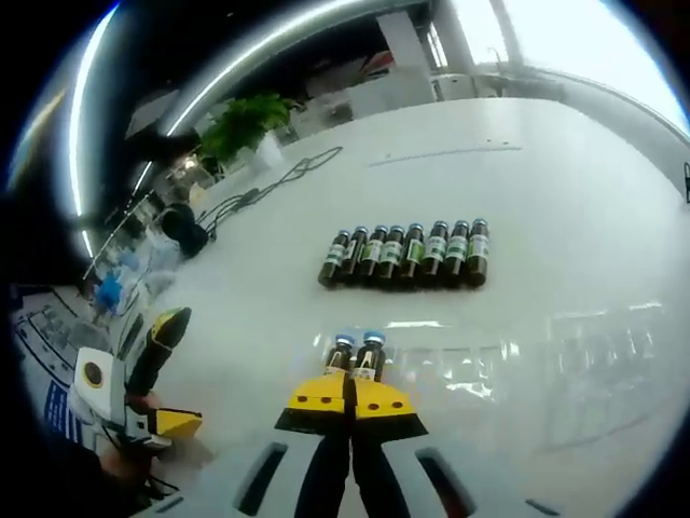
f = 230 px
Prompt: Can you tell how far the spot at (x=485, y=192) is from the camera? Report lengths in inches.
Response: It's roughly 9.3 inches from the lens.

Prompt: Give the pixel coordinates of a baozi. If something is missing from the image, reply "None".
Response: None

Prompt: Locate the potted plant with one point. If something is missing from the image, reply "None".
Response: (x=243, y=124)

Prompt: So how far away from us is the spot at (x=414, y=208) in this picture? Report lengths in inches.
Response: Looks like 10.2 inches.

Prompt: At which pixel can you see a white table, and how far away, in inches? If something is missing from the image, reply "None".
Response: (x=539, y=183), 8.3 inches

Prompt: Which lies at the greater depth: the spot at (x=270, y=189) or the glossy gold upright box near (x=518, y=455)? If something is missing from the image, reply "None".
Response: None

